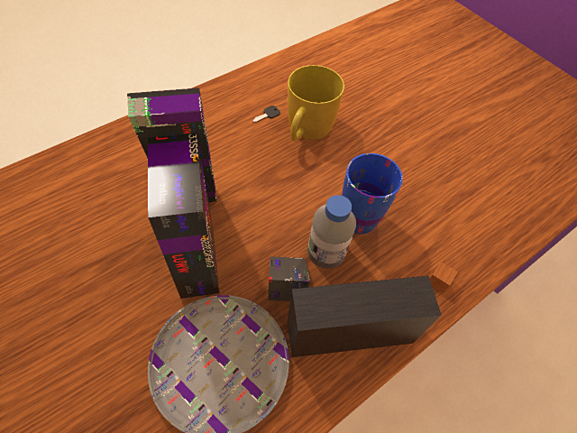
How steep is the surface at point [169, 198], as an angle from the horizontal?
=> approx. 0 degrees
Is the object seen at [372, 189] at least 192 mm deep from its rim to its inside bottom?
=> no
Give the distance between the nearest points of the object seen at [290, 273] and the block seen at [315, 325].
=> approx. 22 mm
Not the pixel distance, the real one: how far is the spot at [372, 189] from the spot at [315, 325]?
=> approx. 250 mm
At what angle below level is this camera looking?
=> approx. 57 degrees
